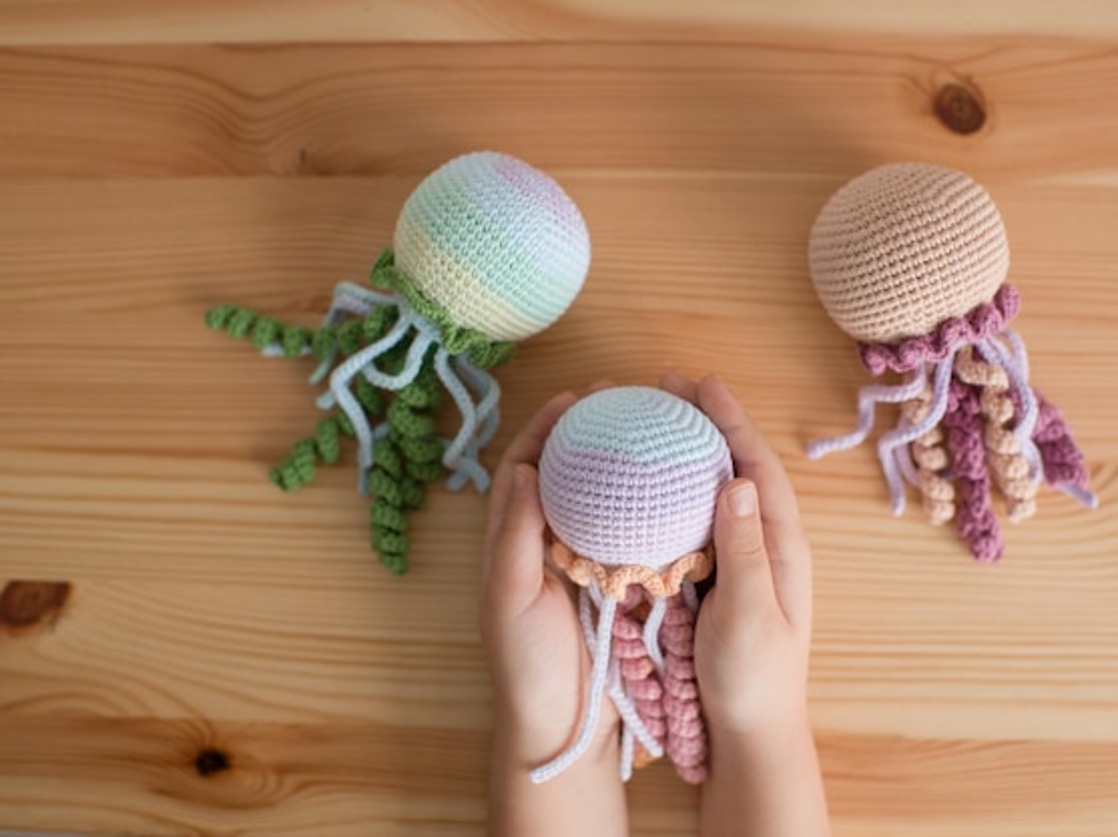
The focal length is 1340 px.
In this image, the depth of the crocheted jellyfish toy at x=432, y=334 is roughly 20.2 inches.
